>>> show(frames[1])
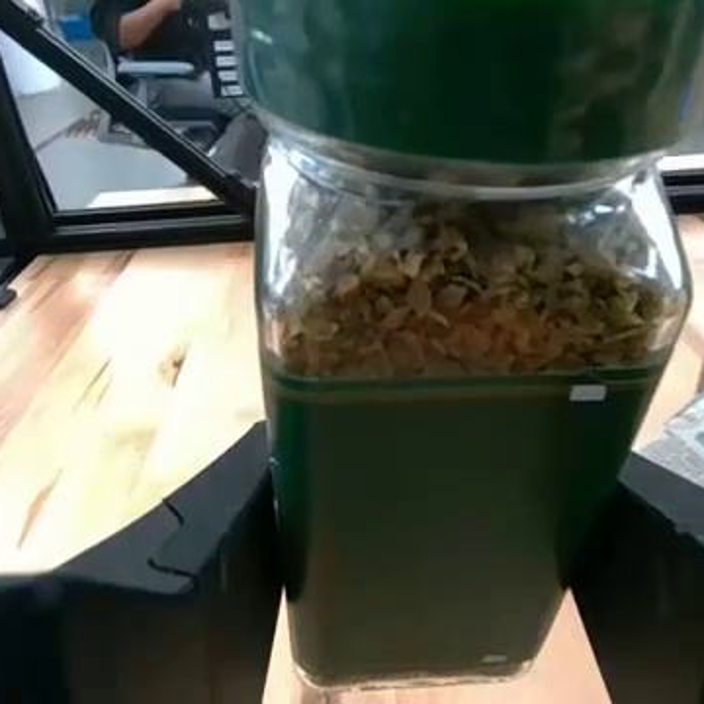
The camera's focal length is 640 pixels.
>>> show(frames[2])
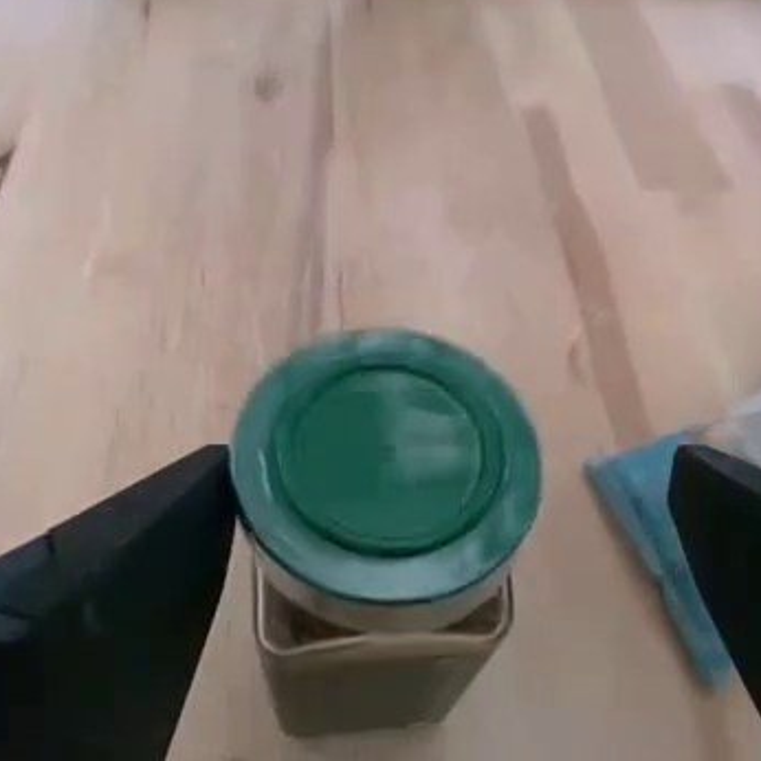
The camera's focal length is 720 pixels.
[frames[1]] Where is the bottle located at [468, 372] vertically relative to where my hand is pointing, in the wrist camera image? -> Up by 3.2 centimetres
